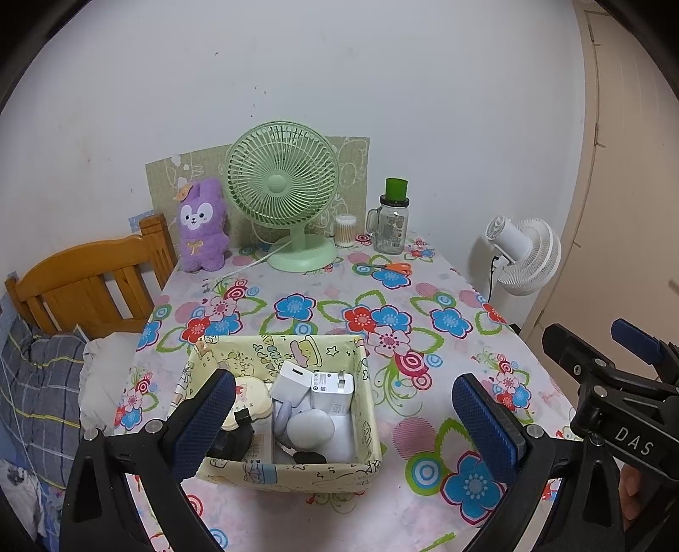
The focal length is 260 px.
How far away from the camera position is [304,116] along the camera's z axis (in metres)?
0.531

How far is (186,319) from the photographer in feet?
1.465

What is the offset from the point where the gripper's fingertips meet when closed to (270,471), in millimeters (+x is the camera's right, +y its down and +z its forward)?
(-55, 102, 35)

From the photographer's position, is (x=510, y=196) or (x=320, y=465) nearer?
(x=320, y=465)

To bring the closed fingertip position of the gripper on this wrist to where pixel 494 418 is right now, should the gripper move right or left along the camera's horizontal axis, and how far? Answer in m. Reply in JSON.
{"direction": "right", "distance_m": 0.054}

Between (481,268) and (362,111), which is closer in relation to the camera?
(362,111)

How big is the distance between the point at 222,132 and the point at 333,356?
58.8cm

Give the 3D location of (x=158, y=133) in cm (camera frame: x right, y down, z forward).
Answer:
(-46.4, -41.4, 43.8)

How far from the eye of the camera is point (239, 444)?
232mm

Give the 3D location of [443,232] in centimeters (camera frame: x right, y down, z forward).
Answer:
(35.2, -22.4, 83.6)

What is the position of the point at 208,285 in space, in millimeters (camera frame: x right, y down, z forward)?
(-302, -26, 537)

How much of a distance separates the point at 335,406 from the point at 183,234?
0.534m

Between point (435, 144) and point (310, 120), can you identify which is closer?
point (310, 120)

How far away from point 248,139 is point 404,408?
0.498 metres

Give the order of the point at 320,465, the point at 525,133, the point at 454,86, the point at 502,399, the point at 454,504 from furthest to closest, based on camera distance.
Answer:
the point at 525,133 → the point at 454,86 → the point at 502,399 → the point at 454,504 → the point at 320,465

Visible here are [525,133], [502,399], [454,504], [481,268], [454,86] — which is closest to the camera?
[454,504]

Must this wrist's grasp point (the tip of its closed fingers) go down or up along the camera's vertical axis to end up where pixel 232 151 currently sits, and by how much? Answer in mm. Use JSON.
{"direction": "up", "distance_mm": 300}

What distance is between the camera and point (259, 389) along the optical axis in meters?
0.290

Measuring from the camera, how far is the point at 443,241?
2.817 feet

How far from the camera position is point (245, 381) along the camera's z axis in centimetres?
30.2

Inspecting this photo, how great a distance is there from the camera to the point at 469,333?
0.430 m

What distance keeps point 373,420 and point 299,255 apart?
46.3 cm

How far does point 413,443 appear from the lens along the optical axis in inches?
10.91

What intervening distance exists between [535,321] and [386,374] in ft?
4.414

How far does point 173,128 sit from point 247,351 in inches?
23.47

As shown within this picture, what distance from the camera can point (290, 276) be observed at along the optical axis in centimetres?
57.0

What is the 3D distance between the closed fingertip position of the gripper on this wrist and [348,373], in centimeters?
16.6
